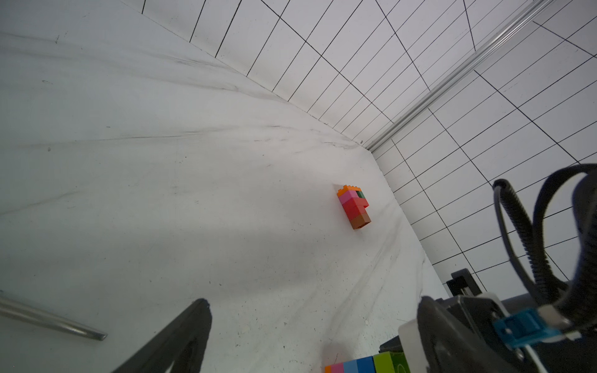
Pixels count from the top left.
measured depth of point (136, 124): 23.6 cm.
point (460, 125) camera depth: 71.8 cm.
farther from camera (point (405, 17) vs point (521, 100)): Point (521, 100).
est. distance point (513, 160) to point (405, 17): 48.7 cm.
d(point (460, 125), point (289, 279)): 76.8 cm.
